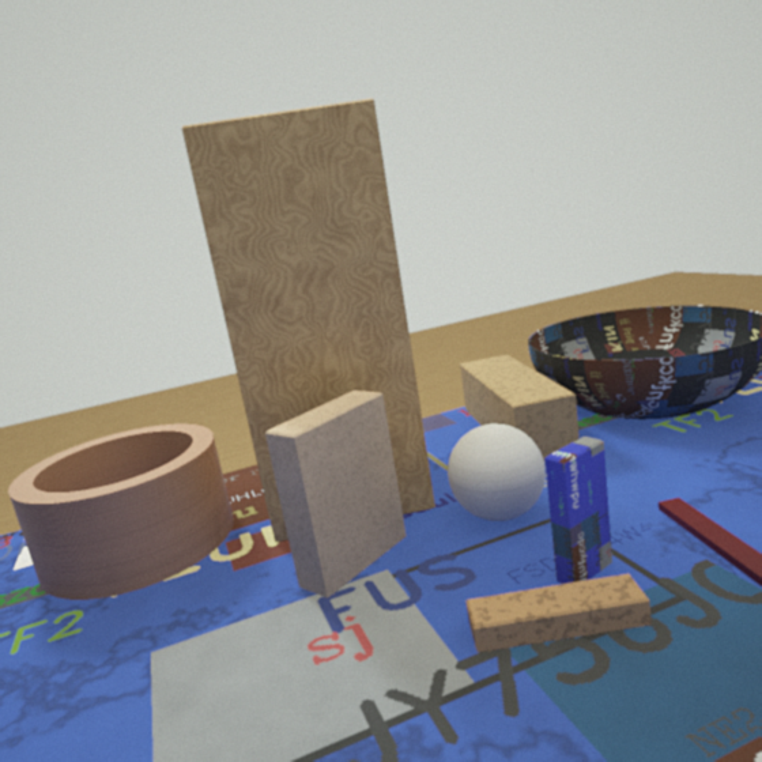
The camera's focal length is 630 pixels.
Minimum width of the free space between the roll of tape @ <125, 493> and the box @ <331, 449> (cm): 6.3 cm
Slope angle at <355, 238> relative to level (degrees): 90 degrees
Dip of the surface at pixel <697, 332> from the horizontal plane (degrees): 68 degrees
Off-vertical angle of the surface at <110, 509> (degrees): 0 degrees
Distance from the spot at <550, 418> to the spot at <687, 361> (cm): 7.9 cm
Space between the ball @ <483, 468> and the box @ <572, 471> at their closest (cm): 3.1 cm
